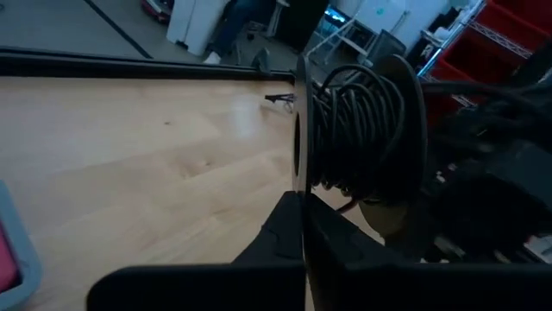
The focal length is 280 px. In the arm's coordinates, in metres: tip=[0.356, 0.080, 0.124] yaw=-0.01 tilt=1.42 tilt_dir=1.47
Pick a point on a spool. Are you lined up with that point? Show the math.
Spool: at (358, 130)
Spot straight below the gripper: below the image
Gap right in the image ≈ 0.004 m
Gap up in the image ≈ 0.012 m
Image right, in the arm's axes = (cos(yaw), sin(yaw)) = (cos(-0.01), sin(-0.01)) = (1.000, -0.010)
Image up, in the arm's axes = (-sin(yaw), cos(yaw)) = (0.010, 1.000)
Move = gap right × image right + gap up × image up = 0.004 × (1.000, -0.010) + 0.012 × (0.010, 1.000) = (0.004, 0.012) m
Goal = tip + move = (0.356, 0.080) + (0.004, 0.012) = (0.360, 0.092) m
Distance to move = √(0.004² + 0.012²) = 0.013 m
Lined up (within 0.02 m)? 0.013 < 0.02, so yes
